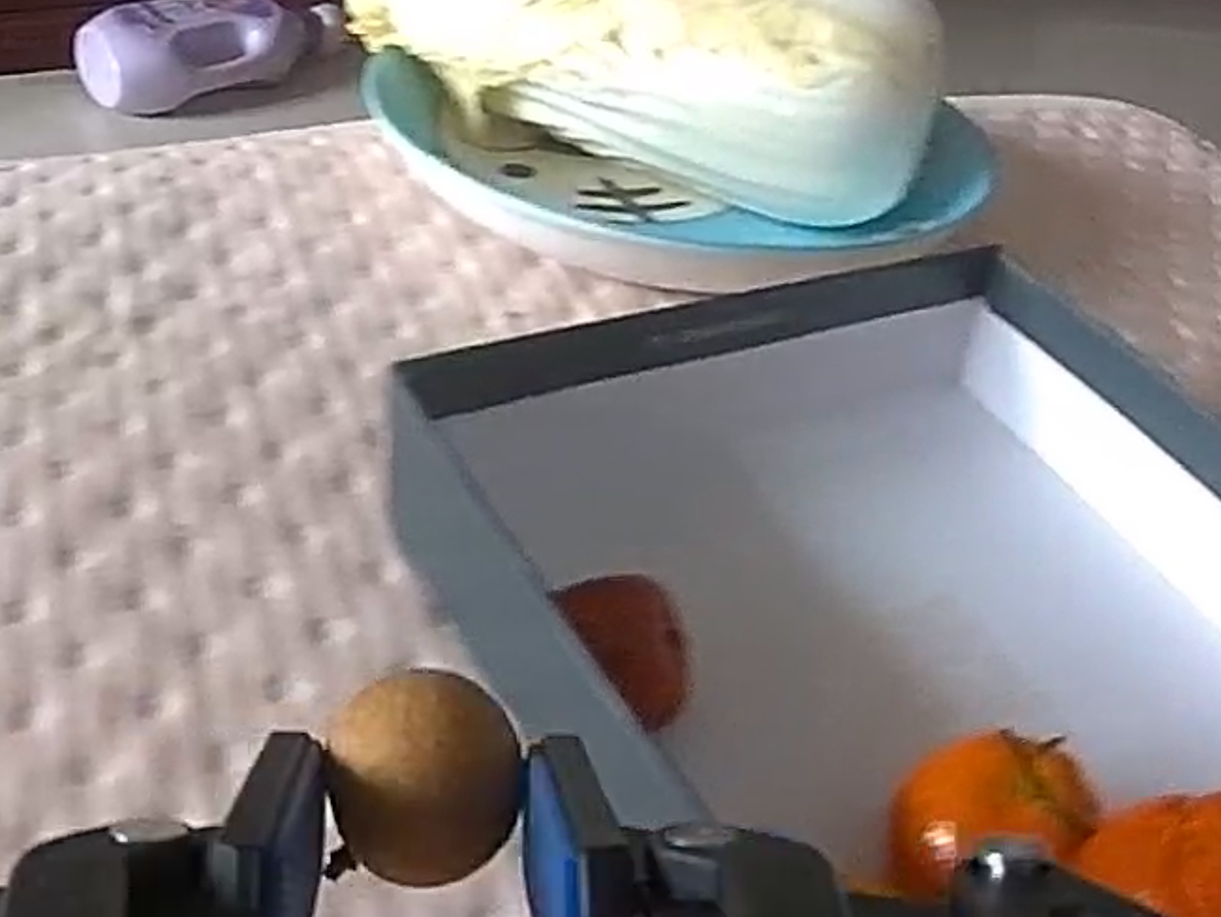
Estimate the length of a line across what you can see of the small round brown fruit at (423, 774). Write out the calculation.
True size ~ 2.3 cm
Opposite edges: (423, 669), (423, 885)
Apparent size = 885 - 669 = 216 px
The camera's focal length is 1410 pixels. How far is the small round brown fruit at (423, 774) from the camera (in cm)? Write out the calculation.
Depth = focal length * true size / apparent size = 1410 * 2.3 / 216 = 15.0 cm
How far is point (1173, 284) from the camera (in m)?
0.434
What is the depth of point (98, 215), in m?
0.414
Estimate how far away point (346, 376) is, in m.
0.359
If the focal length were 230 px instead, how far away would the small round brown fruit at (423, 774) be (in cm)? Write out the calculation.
Depth = focal length * true size / apparent size = 230 * 2.3 / 216 = 2.4 cm
